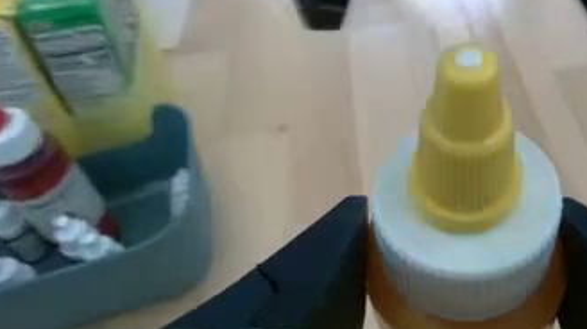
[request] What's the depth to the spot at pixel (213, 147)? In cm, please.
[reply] The spot at pixel (213, 147) sits about 41.0 centimeters away.
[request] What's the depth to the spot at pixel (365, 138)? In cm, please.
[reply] The spot at pixel (365, 138) sits about 38.1 centimeters away.
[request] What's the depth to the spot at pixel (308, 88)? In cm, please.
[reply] The spot at pixel (308, 88) sits about 42.8 centimeters away.
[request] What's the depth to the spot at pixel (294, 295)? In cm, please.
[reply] The spot at pixel (294, 295) sits about 7.0 centimeters away.
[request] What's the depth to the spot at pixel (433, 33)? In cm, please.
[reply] The spot at pixel (433, 33) sits about 43.7 centimeters away.
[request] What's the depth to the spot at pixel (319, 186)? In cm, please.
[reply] The spot at pixel (319, 186) sits about 36.3 centimeters away.
